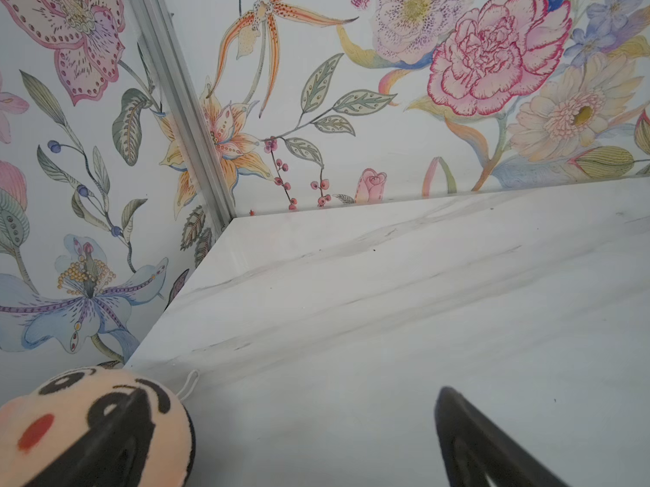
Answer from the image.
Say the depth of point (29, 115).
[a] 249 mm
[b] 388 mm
a
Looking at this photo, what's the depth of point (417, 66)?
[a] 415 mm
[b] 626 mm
a
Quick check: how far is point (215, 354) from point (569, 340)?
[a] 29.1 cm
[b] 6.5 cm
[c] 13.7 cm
a
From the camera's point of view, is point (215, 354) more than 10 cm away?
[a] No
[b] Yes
b
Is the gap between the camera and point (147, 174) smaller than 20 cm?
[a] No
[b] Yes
a
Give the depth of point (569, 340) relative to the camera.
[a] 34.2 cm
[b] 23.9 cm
b
